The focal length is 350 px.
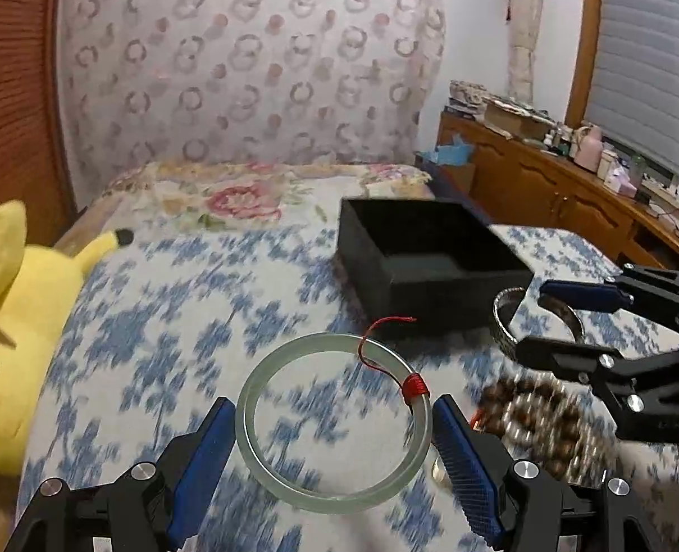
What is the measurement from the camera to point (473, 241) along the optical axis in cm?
32.0

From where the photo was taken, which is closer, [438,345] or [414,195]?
[438,345]

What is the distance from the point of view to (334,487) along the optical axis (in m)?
0.16

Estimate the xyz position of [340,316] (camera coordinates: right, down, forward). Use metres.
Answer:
(0.001, 0.031, 0.266)

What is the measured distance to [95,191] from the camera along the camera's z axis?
5.808ft

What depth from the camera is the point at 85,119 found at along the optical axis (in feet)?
4.94

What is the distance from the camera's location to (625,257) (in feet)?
3.46

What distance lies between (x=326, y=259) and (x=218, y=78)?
1.90 meters

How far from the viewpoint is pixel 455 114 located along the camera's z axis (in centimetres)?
205.5

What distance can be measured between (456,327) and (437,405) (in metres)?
0.16

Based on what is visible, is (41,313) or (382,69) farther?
(382,69)

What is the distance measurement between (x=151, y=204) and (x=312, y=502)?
1.14 m

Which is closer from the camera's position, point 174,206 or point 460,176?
point 174,206

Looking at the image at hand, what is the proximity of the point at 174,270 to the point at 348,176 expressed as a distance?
1.17 metres

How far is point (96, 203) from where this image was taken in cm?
98.4

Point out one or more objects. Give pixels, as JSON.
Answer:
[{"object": "red thread", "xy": [412, 386]}, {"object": "pale green jade bangle", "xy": [333, 422]}]

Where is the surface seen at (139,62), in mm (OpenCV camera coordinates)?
(-1120, -1260, 1457)

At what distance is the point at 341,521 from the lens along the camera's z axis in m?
0.14
